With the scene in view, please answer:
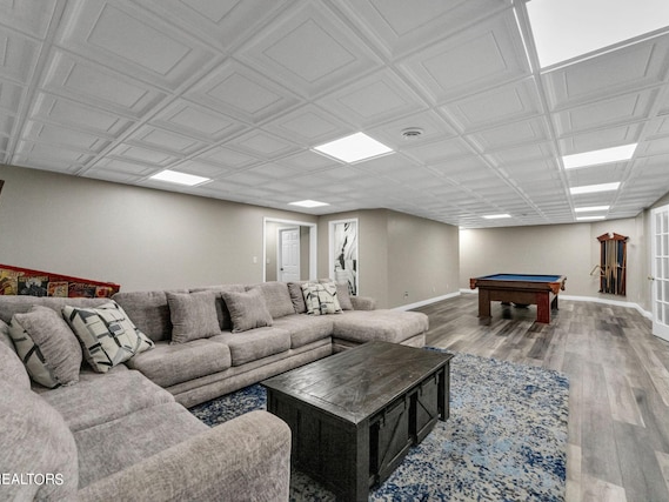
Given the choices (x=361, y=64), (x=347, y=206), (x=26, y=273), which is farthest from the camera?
(x=347, y=206)

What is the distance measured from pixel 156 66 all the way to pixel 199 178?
2.61 meters

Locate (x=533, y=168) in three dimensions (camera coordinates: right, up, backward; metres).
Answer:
(2.46, 1.02, -3.80)

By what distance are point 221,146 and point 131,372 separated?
84.7 inches

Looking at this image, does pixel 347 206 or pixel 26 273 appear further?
pixel 347 206

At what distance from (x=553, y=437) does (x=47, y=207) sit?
5.80m

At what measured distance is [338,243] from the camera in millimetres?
7543

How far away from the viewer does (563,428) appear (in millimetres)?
2194

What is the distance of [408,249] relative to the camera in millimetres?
7517

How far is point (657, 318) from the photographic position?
4.93 m

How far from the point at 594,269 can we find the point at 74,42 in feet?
37.7

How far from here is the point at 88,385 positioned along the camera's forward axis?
1.79m

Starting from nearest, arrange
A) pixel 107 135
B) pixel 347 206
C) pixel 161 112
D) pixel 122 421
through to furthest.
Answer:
1. pixel 122 421
2. pixel 161 112
3. pixel 107 135
4. pixel 347 206

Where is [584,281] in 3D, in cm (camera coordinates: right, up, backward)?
(729, -89, -893)

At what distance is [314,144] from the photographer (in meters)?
3.01

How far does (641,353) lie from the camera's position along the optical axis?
398 cm

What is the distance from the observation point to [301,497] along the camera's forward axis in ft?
5.12

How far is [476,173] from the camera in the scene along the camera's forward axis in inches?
158

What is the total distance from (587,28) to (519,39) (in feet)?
1.02

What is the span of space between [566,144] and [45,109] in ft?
15.0

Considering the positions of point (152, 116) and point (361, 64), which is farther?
point (152, 116)

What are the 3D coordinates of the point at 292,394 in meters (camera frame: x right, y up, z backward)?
(-0.24, -0.81, -1.72)

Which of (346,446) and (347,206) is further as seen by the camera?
(347,206)
